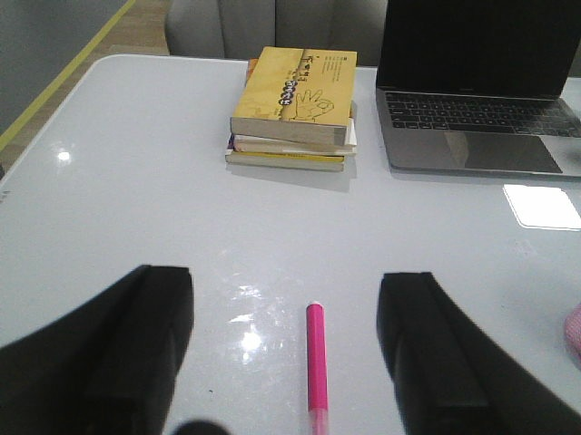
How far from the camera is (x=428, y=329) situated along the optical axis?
8.8cm

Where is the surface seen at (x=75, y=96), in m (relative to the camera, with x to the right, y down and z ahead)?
(-0.330, -0.155, 0.688)

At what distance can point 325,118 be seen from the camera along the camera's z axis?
545 millimetres

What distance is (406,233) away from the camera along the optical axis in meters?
0.499

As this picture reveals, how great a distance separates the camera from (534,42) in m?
0.684

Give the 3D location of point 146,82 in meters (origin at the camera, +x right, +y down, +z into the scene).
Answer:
(-0.235, -0.186, 0.728)

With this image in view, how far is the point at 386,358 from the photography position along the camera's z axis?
10.3 centimetres

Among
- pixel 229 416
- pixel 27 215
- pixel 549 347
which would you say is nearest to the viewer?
pixel 229 416

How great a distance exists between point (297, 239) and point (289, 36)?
708 mm

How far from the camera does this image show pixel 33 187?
530mm

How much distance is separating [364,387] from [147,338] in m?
0.320

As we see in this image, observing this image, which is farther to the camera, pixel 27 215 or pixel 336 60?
pixel 336 60

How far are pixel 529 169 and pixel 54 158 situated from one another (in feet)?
1.999

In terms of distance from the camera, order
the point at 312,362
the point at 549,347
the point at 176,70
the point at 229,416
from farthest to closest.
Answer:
the point at 176,70 → the point at 549,347 → the point at 312,362 → the point at 229,416

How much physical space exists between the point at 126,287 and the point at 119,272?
37.6cm

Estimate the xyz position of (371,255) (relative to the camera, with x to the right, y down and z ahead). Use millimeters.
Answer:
(85, 61, 472)

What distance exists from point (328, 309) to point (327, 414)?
0.101 meters

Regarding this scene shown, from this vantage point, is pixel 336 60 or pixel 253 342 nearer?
pixel 253 342

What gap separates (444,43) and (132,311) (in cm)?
70.2

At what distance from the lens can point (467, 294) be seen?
43.9cm

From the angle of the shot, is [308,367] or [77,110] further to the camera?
[77,110]

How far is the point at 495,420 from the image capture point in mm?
69

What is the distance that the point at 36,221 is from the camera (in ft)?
1.605
